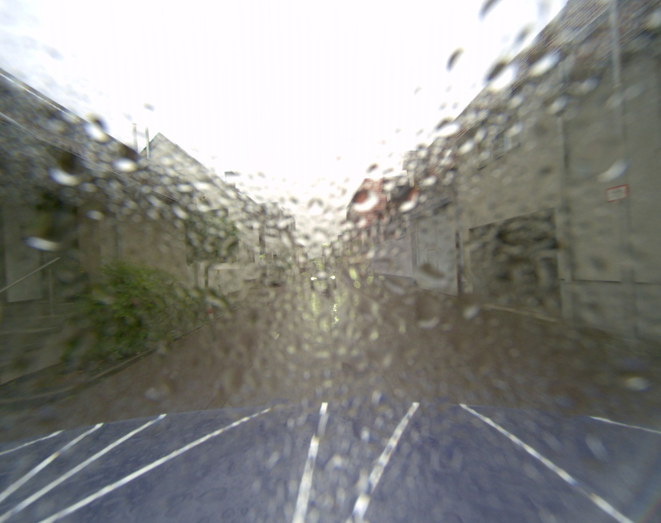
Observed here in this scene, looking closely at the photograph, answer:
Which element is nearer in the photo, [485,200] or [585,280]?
[585,280]

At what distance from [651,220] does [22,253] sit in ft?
35.9

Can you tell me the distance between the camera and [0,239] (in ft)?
16.7

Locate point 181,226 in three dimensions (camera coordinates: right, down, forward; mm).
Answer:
(-4926, -1158, 8878)

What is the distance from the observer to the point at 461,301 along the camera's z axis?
9.26 meters

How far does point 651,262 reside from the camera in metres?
3.94

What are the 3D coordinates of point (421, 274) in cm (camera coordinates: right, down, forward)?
(450, 66, 1336)

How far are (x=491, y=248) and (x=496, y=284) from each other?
113cm

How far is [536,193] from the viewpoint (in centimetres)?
589

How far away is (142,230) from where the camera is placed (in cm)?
691

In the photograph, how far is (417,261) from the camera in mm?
13819

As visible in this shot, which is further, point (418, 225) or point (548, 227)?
point (418, 225)

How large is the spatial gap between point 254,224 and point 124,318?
19.4 meters

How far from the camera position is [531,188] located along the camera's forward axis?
6.00 metres

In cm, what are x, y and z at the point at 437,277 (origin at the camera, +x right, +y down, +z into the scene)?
(458, 70, 1168)

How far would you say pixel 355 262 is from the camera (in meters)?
28.6

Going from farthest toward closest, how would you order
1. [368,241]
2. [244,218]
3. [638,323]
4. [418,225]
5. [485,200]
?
[368,241] > [244,218] > [418,225] > [485,200] > [638,323]

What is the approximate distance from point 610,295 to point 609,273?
356 millimetres

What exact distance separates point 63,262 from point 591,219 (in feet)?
33.5

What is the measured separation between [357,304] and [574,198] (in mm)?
7351

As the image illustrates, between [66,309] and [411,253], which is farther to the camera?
[411,253]

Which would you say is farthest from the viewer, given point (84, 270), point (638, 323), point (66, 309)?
point (84, 270)

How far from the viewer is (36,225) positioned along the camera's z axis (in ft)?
18.4
